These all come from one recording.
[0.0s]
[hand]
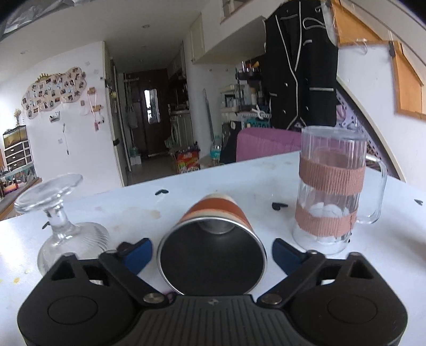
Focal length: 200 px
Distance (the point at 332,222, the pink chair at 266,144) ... 76 centimetres
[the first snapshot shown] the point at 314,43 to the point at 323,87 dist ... 19 centimetres
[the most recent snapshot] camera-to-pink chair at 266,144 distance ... 87 centimetres
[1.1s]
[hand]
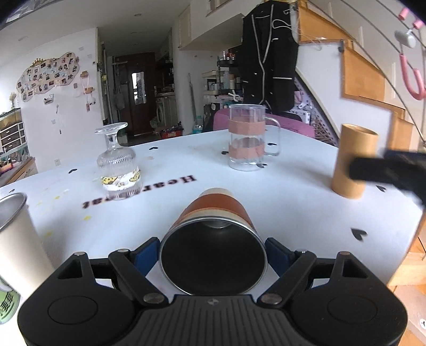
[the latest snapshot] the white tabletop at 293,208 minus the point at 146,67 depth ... -322 centimetres
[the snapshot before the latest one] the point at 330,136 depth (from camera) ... 15 centimetres
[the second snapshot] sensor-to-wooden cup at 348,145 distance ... 26 centimetres
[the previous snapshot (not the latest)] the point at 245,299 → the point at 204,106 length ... 235 centimetres
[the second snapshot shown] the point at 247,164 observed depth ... 38 centimetres
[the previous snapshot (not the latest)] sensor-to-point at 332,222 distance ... 17 centimetres
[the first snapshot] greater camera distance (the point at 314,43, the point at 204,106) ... The point at 204,106
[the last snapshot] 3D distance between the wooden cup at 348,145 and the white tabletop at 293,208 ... 14 centimetres
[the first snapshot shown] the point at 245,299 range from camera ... 6 centimetres
